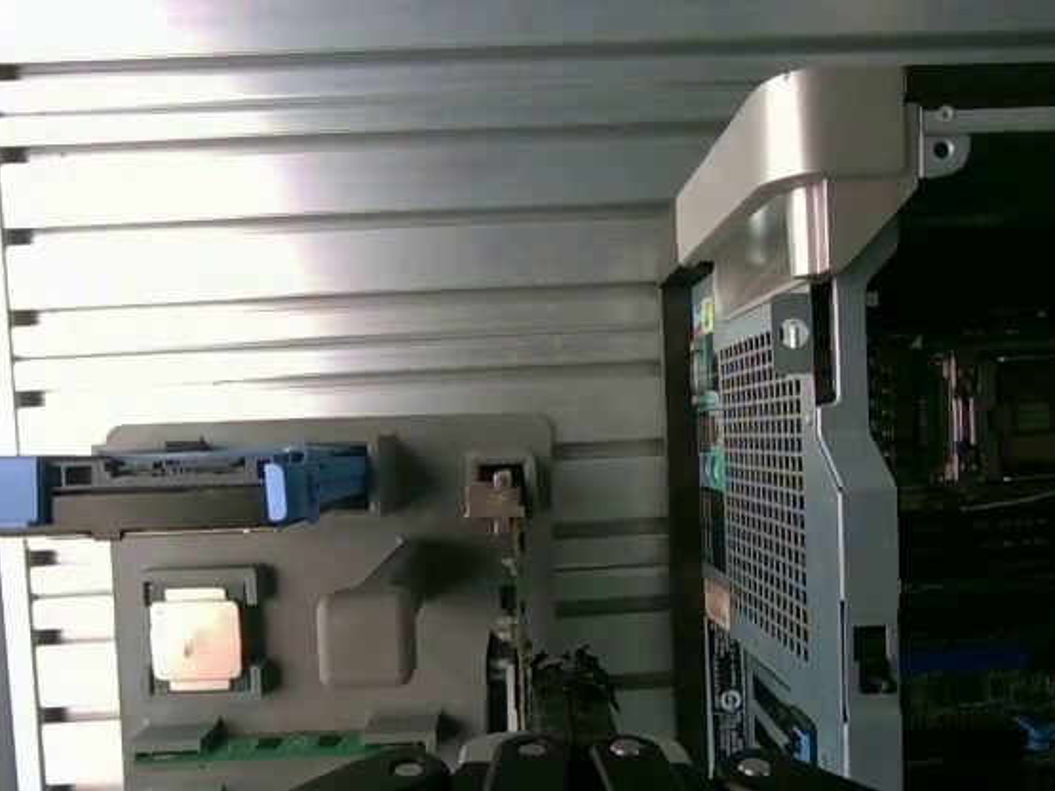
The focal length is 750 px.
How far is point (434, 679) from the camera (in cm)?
37.5
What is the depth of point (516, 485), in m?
0.334
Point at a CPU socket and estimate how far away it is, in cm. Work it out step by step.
Location: (1029, 419)
Edge pixels: (1028, 341), (1030, 488)
Apparent size = √((1030 − 1028)² + (488 − 341)²) = 147 px
Real size ≈ 7.2 cm
Depth = focal length × real size / apparent size = 750 × 7.2 / 147 = 36.7 cm
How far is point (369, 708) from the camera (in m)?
0.374
